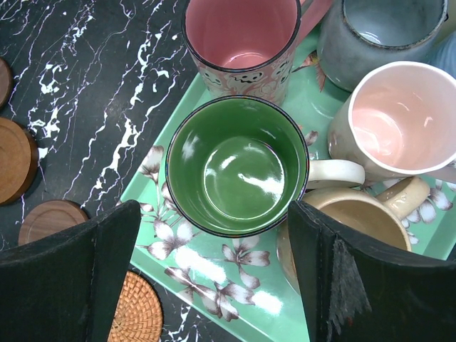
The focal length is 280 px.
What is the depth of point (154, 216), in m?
0.311
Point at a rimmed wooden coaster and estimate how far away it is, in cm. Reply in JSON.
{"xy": [18, 145], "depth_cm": 33.4}
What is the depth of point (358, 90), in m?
0.212
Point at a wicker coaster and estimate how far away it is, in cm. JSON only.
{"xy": [138, 317], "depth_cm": 30.0}
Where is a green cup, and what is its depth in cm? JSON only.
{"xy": [238, 162], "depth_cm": 29.7}
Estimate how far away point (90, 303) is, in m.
0.092
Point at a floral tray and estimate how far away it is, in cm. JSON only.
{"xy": [231, 279], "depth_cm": 29.4}
